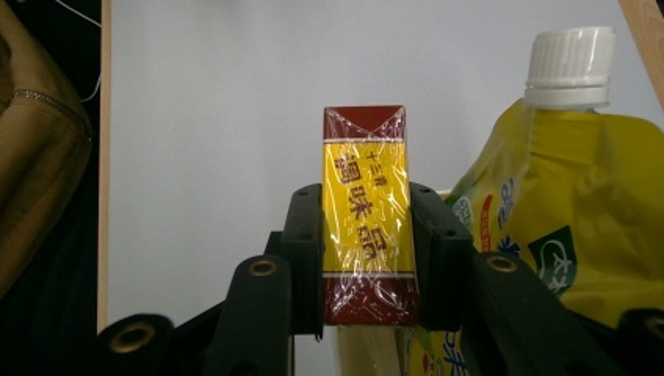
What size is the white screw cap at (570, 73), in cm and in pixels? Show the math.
Physical span ~ 2.1 cm
Opposite edges: (570, 28), (570, 108)
Apparent span = 108 - 28 = 80 px
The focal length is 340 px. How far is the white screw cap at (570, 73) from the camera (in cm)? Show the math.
Distance = focal length * physical span / apparent span = 340 * 2.1 / 80 = 8.9 cm
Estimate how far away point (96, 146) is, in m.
0.36
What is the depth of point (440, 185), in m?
0.29
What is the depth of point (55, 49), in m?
0.35
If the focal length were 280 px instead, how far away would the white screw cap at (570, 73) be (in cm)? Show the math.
Distance = focal length * physical span / apparent span = 280 * 2.1 / 80 = 7.3 cm
